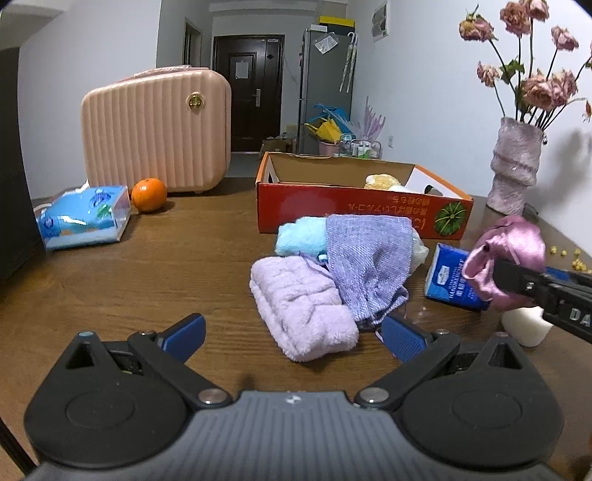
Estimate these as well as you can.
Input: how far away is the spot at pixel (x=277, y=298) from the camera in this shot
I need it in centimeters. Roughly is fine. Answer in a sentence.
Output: The estimated depth of the spot at pixel (x=277, y=298) from the camera is 20 cm.
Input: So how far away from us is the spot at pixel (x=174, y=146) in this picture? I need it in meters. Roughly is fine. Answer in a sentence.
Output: The distance between the lens and the spot at pixel (x=174, y=146) is 0.44 m.
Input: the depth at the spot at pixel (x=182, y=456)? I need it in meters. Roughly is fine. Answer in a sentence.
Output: The range from the camera to the spot at pixel (x=182, y=456) is 0.04 m.
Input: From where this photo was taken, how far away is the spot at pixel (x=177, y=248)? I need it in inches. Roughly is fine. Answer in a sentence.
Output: The distance from the camera to the spot at pixel (x=177, y=248) is 13 in.
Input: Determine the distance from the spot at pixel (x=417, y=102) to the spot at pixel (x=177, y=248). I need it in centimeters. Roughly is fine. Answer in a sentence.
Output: Between the spot at pixel (x=417, y=102) and the spot at pixel (x=177, y=248), the distance is 159 cm.
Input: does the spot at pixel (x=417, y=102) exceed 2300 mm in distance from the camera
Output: no
